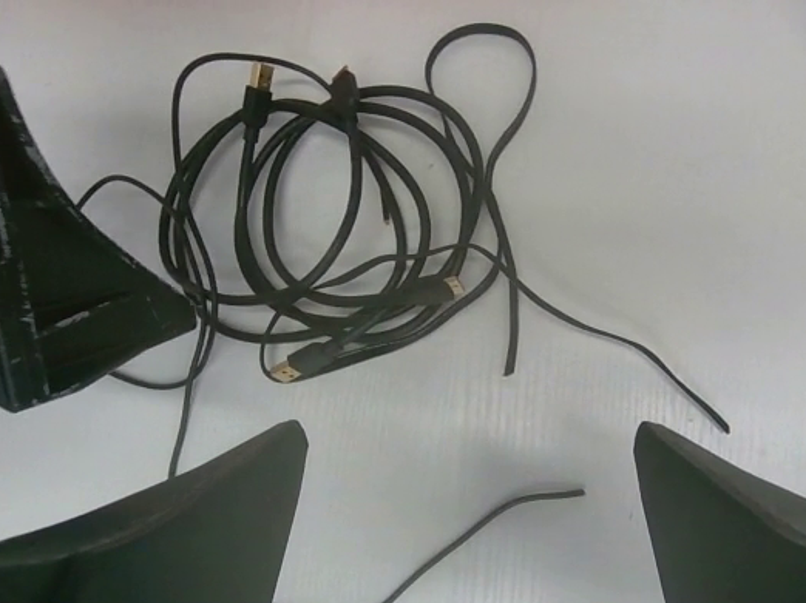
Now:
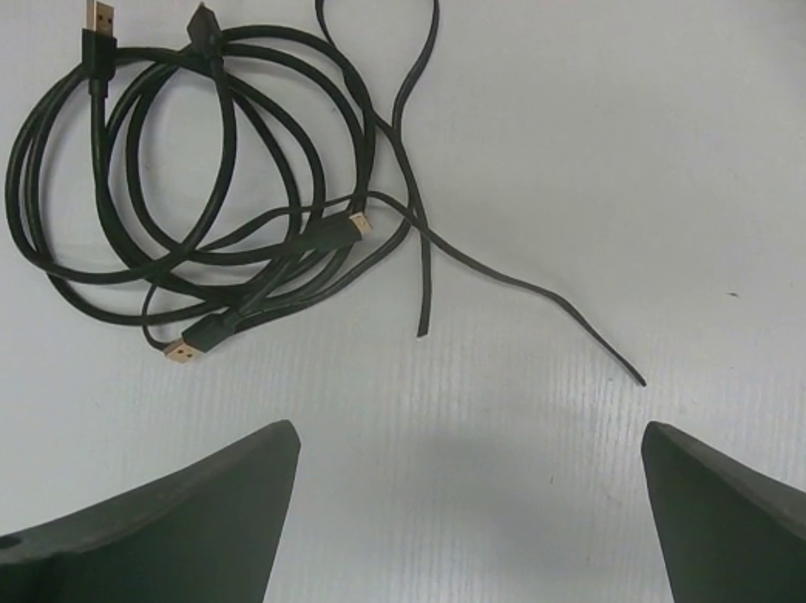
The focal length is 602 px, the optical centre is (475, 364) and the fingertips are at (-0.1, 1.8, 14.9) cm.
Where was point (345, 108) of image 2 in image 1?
[457, 167]
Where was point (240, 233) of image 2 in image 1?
[351, 274]
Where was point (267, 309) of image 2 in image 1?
[369, 344]
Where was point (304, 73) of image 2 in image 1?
[425, 132]
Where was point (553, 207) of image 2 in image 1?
[635, 257]
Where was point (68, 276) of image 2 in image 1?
[202, 295]
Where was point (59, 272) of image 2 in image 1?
[194, 289]
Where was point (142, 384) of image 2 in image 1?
[254, 401]
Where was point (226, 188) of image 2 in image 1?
[347, 234]
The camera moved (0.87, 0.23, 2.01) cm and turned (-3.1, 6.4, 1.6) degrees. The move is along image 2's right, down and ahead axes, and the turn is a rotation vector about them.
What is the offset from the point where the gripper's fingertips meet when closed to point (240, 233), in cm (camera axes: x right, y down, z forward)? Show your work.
In image 1: (351, 274)
Lens distortion: small
With the camera's turn undone = (351, 274) rotated by (3.1, -6.4, -1.6) degrees = (274, 242)
Shift in x = 274 − 240 = 34 px
Pixels from centre = 274 − 475 = -201 px
Depth = (focal length × move right − pixels from centre × move ahead) / shift = (602 × 0.87 − (-201) × 2.01) / 34 = (523.74 − (-404.01)) / 34 = 927.75 / 34 = 27.3 cm
Right of the camera ≈ -10.8 cm
Down from the camera ≈ -6.0 cm
From the fingertips = (right, down, depth) − fingertips = (-10.8, -6.0, 27.3) − (-0.1, 1.8, 14.9) = (-10.7, -7.8, 12.4) cm
Would the fingertips close on that exact spot? no
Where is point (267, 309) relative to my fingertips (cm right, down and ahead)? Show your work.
In image 1: (369, 344)
Lens distortion: small
With the camera's turn undone = (369, 344) rotated by (3.1, -6.4, -1.6) degrees = (297, 314)
Shift in x = 297 − 267 = 30 px
Pixels from centre = 297 − 475 = -178 px
Depth = (focal length × move right − pixels from centre × move ahead) / shift = (602 × 0.87 − (-178) × 2.01) / 30 = (523.74 − (-357.78)) / 30 = 881.52 / 30 = 29.4 cm
Right of the camera = (x − centre x) × depth / focal length = (267 − 475) × 29.4 / 602 = -10.2 cm
Down from the camera = (y − centre y) × depth / focal length = (309 − 364) × 29.4 / 602 = -2.7 cm
From the fingertips = (right, down, depth) − fingertips = (-10.2, -2.7, 29.4) − (-0.1, 1.8, 14.9) = (-10.1, -4.5, 14.5) cm
Would the fingertips close on that exact spot? no
